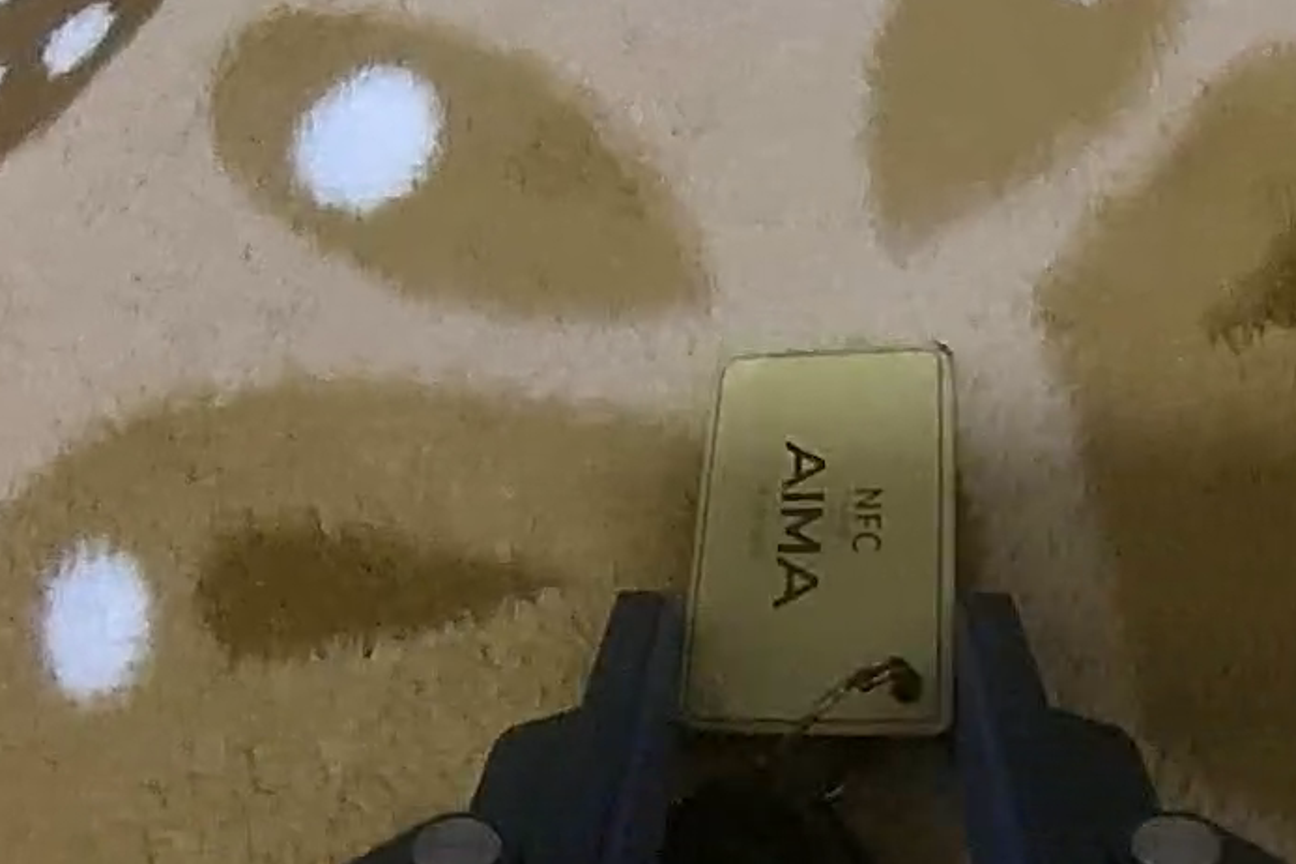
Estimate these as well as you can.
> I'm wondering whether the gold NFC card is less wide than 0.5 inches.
Nope.
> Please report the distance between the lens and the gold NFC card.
5.1 inches.
